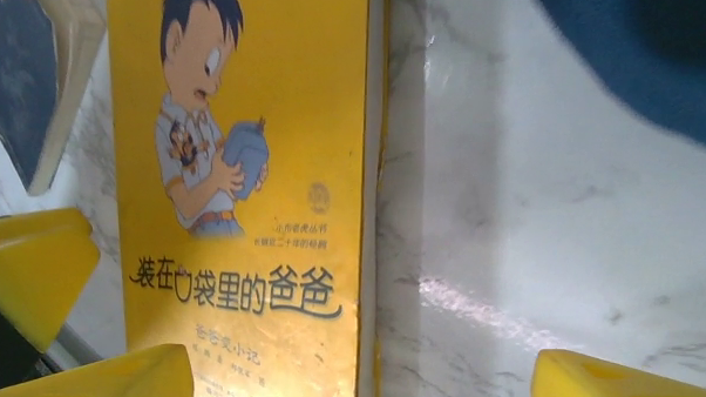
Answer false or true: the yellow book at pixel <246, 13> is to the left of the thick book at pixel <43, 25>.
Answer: False.
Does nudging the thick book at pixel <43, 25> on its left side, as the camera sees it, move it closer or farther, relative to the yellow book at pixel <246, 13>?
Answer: Closer.
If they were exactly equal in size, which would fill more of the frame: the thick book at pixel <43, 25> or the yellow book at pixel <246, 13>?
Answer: The yellow book.
